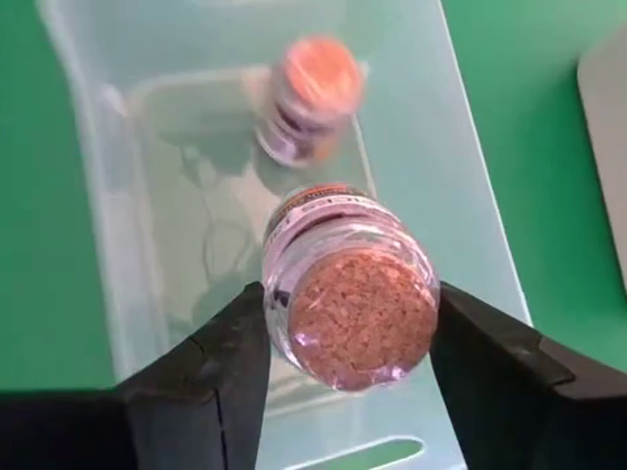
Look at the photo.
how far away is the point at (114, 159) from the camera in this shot About 20.3 centimetres
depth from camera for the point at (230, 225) About 21.0 centimetres
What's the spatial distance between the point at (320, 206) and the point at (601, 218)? About 23.3 centimetres
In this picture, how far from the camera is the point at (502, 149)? About 25.5 centimetres
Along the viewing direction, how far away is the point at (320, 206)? About 10.7 centimetres
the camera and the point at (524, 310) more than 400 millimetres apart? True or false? False
